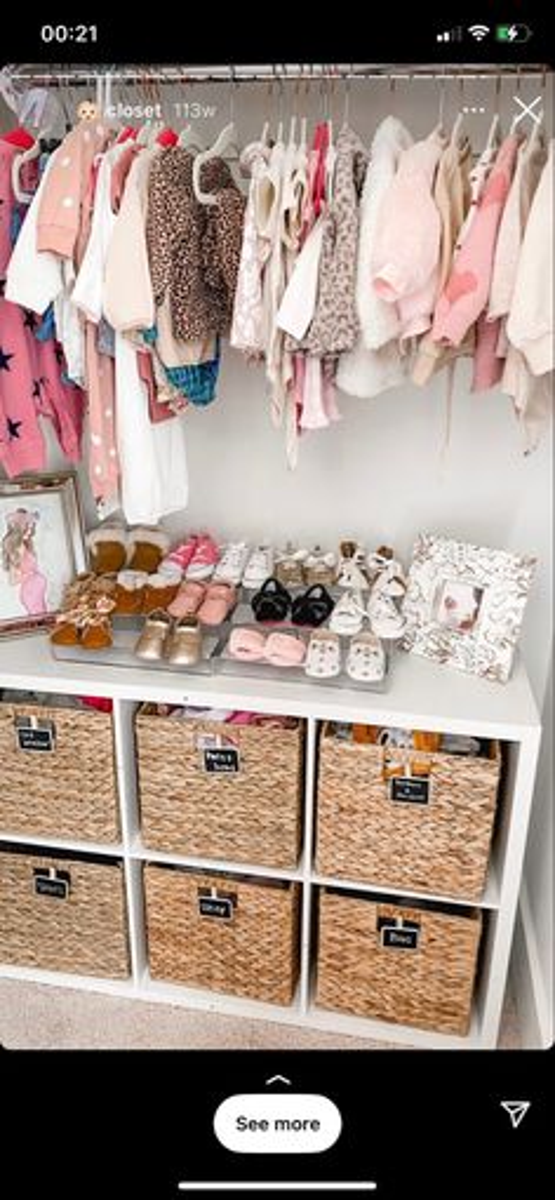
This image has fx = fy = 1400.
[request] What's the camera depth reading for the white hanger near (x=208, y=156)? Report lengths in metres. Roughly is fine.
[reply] 2.4m.
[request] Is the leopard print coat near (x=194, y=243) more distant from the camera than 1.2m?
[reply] Yes.
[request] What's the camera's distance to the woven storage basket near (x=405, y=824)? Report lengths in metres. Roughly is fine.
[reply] 2.6m.
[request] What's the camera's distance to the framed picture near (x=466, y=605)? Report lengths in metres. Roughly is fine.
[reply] 2.7m.
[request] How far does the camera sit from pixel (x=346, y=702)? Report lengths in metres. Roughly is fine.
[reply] 2.6m.
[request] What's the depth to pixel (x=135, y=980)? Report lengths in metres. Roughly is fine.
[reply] 2.9m.
